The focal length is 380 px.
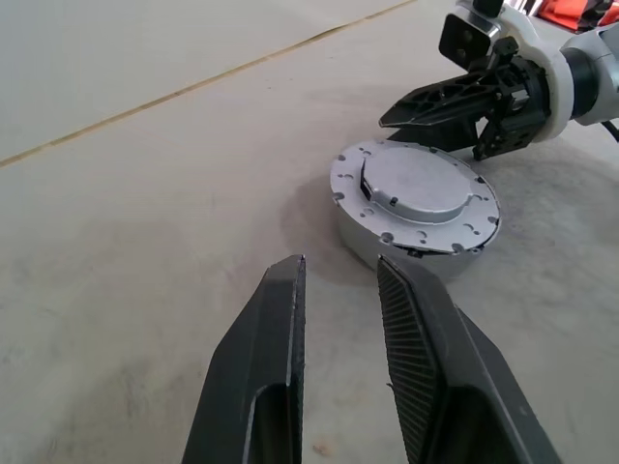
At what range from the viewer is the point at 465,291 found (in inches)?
8.82

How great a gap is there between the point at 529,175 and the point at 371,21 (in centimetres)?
27.6

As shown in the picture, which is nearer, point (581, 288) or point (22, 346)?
point (22, 346)

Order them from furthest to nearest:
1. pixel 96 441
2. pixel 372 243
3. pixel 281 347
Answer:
pixel 372 243 > pixel 96 441 > pixel 281 347

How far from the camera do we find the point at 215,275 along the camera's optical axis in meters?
0.203

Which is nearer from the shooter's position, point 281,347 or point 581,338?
point 281,347

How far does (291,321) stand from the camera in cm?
6.8

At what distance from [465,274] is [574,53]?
162 millimetres

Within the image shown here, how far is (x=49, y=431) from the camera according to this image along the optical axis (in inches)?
5.79

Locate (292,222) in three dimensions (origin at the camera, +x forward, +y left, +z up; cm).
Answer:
(23.5, 1.1, 0.6)

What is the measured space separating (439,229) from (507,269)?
73 mm

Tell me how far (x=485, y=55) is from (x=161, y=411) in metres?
0.294

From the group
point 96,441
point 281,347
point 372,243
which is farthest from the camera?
point 372,243

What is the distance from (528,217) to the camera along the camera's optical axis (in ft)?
0.888

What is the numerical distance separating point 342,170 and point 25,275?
0.577 feet

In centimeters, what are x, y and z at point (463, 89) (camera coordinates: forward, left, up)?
(23.6, -9.5, 8.9)

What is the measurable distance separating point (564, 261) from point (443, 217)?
0.362 ft

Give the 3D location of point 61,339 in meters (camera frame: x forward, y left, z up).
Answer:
(0.171, 0.114, -0.049)

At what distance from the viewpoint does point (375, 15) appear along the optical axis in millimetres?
467

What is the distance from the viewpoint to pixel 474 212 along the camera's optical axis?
0.685 ft

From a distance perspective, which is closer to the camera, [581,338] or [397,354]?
[397,354]

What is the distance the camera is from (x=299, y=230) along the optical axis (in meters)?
0.233

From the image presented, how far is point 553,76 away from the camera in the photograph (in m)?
0.235
